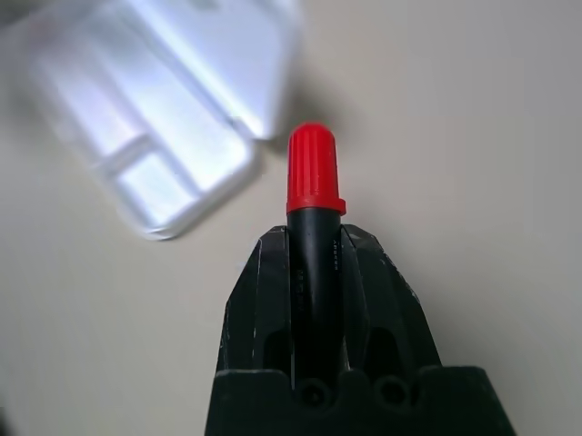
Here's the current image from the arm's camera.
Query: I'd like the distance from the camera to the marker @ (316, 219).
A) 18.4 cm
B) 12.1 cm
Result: B
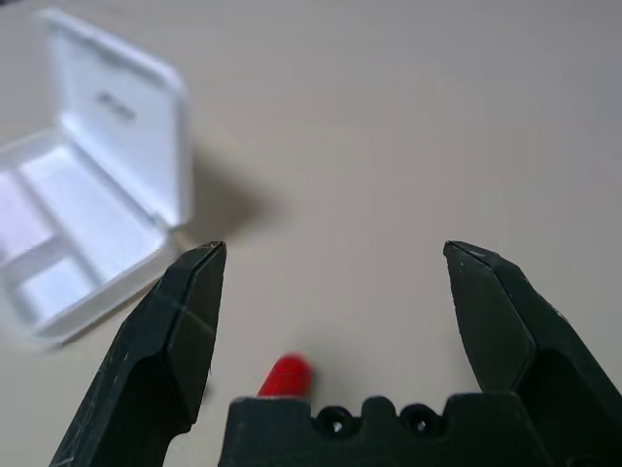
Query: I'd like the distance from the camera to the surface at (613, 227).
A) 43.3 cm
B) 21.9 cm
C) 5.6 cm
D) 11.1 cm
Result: B
